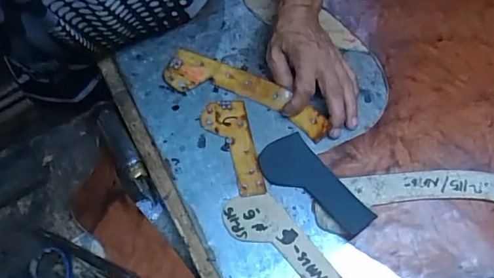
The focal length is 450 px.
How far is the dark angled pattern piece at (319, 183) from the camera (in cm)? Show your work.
Edges: (270, 143), (356, 235)
Real size ≈ 12.8 cm
Apparent size = √((356 − 270)² + (235 − 143)²) = 126 px
Depth = focal length × real size ÷ apparent size = 450 × 12.8 ÷ 126 = 45.7 cm
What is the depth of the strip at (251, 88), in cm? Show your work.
Edges: (167, 65), (328, 125)
Real size ≈ 19.5 cm
Apparent size = √((328 − 167)² + (125 − 65)²) = 172 px
Depth = focal length × real size ÷ apparent size = 450 × 19.5 ÷ 172 = 51.0 cm
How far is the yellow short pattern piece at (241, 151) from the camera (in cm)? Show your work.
Edges: (219, 101), (244, 196)
Real size ≈ 10.5 cm
Apparent size = √((244 − 219)² + (196 − 101)²) = 98 px
Depth = focal length × real size ÷ apparent size = 450 × 10.5 ÷ 98 = 48.2 cm
